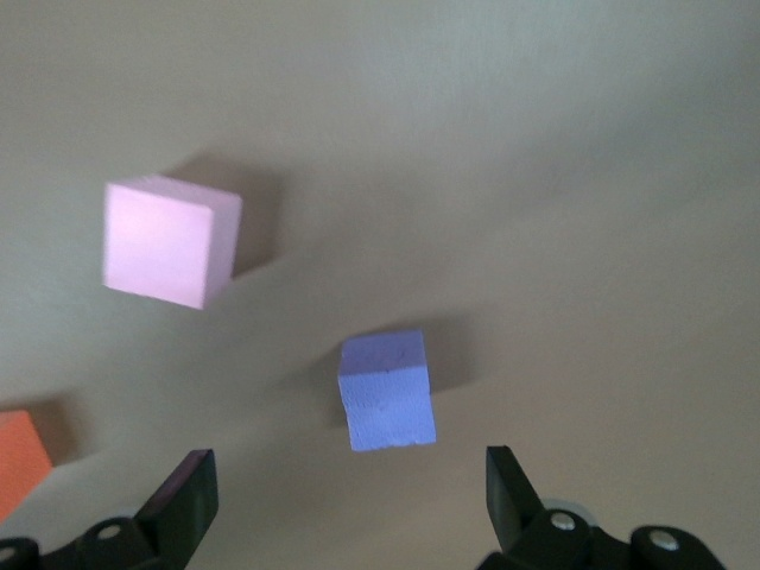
The width across the light-blue cube near (384, 380) works out to 6 centimetres.
The longest measurement of the light-blue cube near (384, 380) is around 8 centimetres.
The camera sees the light-blue cube near (384, 380) at a depth of 30 centimetres.
Seen from the camera, of the orange cube near (25, 462) and the pink block near (170, 228) the further one is the orange cube.
